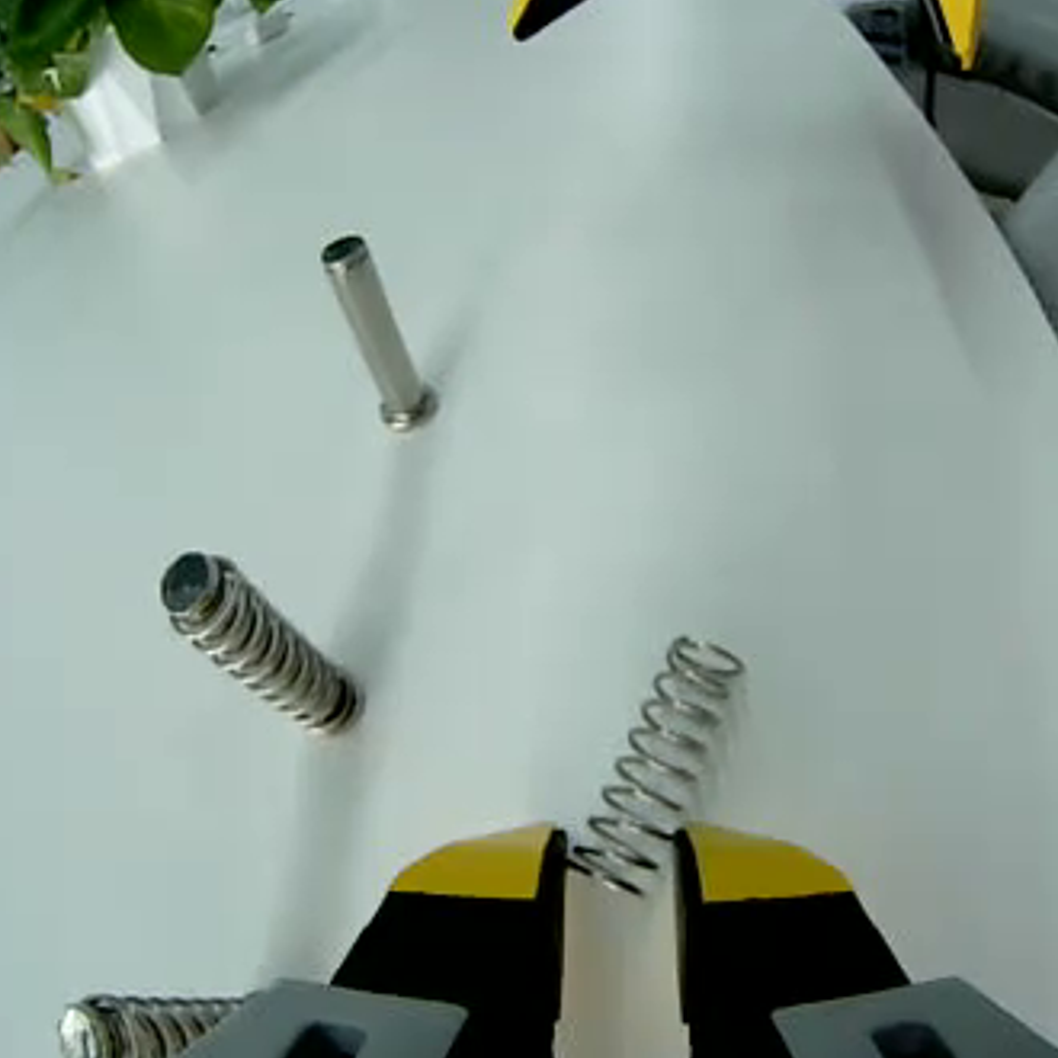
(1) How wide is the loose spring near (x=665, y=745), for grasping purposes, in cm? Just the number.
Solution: 1.8
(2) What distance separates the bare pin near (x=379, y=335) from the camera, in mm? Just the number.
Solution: 158
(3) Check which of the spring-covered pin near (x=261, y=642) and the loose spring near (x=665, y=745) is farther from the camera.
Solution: loose spring
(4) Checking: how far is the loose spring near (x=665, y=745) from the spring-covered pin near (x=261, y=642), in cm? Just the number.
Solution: 8.1
